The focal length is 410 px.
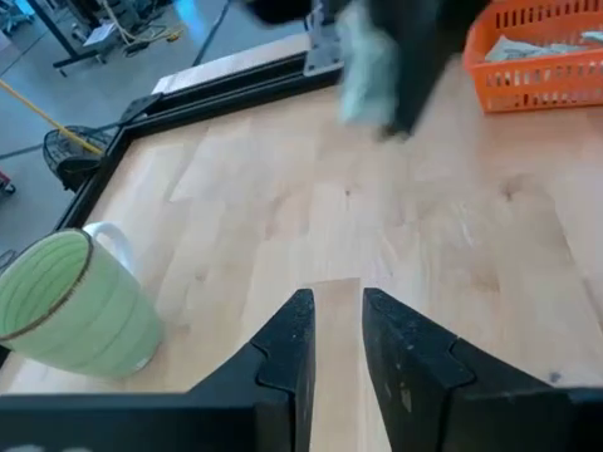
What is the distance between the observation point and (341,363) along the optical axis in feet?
0.877

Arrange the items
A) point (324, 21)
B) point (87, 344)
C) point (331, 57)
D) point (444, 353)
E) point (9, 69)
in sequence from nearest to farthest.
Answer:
point (444, 353) → point (87, 344) → point (331, 57) → point (324, 21) → point (9, 69)

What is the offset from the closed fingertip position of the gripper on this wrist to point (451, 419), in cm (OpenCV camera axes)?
(1.3, 0.8, -5.1)

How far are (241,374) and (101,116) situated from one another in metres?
3.565

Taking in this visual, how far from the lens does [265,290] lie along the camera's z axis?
1.081 feet

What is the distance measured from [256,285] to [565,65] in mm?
295

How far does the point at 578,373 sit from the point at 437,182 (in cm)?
17.2

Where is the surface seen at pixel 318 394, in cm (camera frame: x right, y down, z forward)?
(1.1, 10.8, 25.9)

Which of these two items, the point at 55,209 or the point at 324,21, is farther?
the point at 55,209

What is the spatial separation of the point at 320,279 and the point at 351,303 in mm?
34

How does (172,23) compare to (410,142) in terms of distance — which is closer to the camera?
(410,142)

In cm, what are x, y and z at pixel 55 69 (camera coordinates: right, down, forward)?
(-274.5, -174.7, 449.0)

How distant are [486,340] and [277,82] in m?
0.402

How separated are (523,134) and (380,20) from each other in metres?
0.247

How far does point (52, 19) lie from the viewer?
4.129 metres

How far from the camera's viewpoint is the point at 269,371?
0.063 m

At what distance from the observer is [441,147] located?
1.197 feet

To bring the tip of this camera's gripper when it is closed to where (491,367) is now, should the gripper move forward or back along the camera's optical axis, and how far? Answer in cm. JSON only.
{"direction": "back", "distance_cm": 4.6}

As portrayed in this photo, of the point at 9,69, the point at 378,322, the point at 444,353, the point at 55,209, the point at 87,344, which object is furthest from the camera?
the point at 9,69

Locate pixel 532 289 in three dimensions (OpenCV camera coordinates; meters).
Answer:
(0.145, 0.040, 0.256)

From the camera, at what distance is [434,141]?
1.230 ft

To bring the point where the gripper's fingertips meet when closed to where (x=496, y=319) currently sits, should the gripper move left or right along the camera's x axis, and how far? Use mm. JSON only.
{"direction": "right", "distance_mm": 112}

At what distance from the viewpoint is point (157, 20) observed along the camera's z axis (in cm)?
436.9

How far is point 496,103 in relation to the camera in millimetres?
359

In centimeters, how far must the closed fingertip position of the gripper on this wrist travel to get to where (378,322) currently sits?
2.2

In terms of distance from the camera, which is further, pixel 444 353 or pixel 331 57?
pixel 331 57

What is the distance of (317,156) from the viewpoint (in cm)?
42.1
